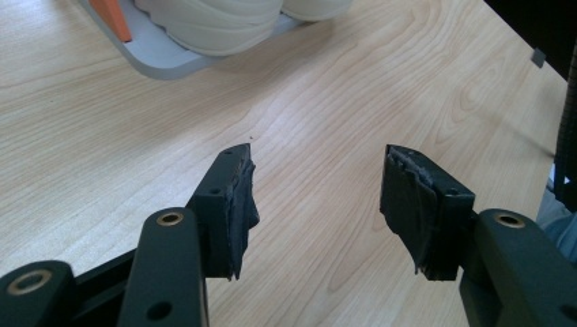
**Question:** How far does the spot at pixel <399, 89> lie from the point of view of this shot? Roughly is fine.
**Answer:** 12 in

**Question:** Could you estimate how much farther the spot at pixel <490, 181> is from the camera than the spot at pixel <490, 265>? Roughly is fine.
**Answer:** 9 in

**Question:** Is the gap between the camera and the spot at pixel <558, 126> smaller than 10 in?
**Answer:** No

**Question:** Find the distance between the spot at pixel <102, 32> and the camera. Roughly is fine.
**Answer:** 8 in

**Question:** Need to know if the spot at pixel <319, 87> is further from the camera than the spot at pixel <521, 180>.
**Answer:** No

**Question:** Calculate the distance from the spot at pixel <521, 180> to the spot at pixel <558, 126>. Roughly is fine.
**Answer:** 6 in

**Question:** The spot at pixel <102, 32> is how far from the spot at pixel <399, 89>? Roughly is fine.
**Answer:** 10 in

